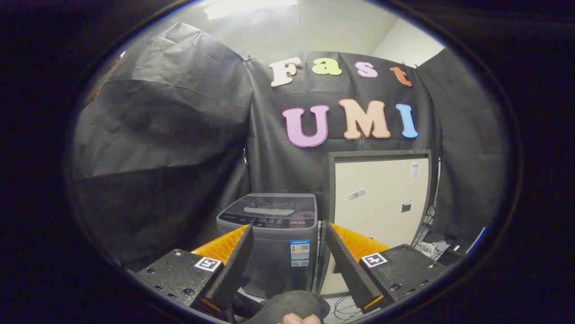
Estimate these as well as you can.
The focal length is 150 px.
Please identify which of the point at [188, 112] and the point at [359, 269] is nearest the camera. point at [359, 269]
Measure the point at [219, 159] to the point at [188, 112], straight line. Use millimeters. 293
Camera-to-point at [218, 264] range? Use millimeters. 64
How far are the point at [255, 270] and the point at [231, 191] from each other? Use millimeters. 455
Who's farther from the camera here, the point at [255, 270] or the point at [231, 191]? point at [231, 191]
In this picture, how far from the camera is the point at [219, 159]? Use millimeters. 639
